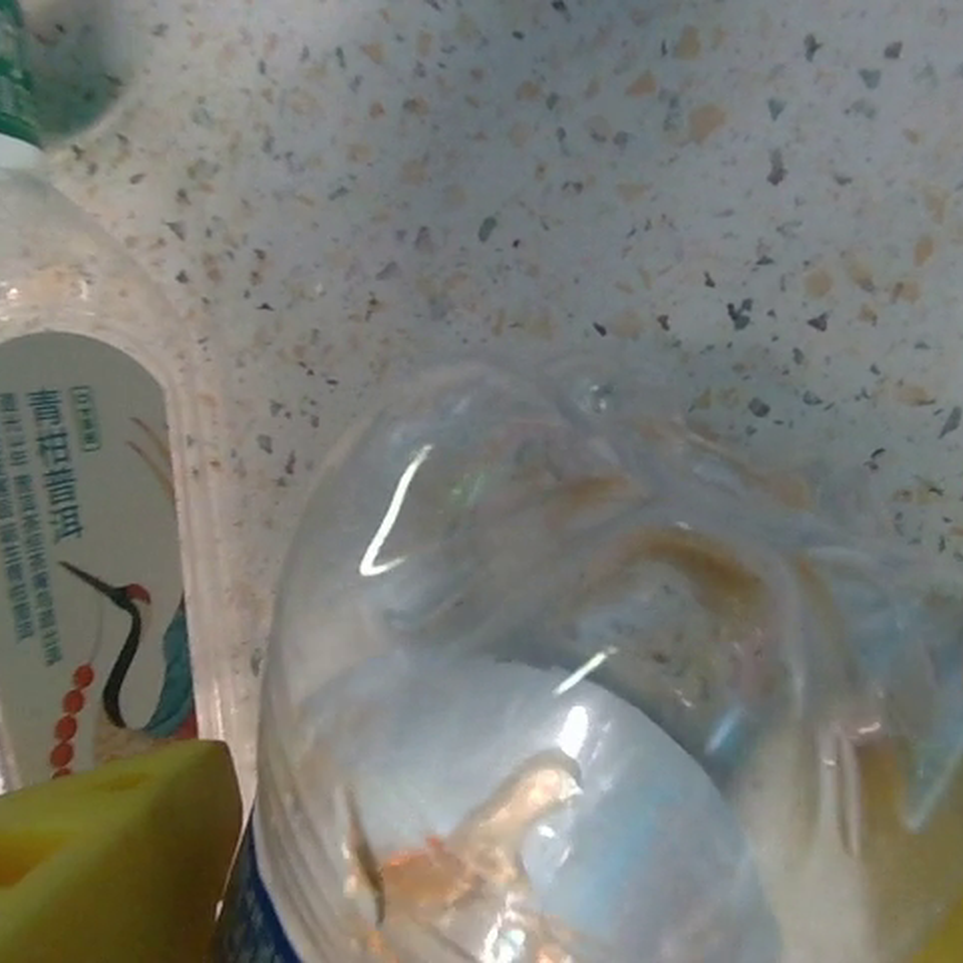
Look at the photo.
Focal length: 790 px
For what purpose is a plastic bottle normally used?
Holding liquids
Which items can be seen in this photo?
A clear plastic bottle, part of another container with an illustrated label, and yellow pieces at the lower edges are visible on a speckled surface.
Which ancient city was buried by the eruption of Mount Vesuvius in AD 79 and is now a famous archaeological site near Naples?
The city was Pompeii.
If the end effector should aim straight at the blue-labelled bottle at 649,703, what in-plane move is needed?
10 mm right and 22 mm up
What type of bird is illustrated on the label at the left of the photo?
The label shows a crane with a black neck and a red crown.
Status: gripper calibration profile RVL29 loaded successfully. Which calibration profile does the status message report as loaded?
The status message reports that calibration profile RVL29 is loaded.
